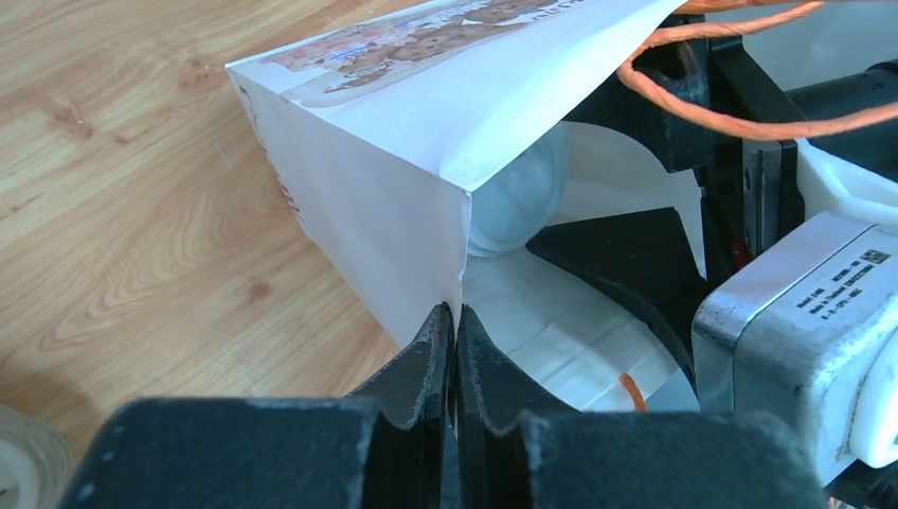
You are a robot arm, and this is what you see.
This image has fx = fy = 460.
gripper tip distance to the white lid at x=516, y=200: 4.3 inches
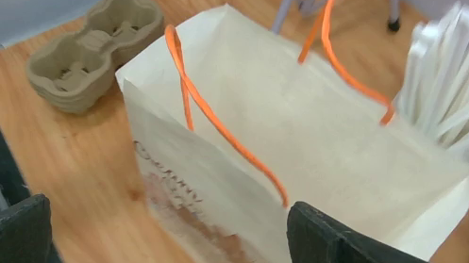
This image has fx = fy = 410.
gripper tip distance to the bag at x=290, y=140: 9.4 inches
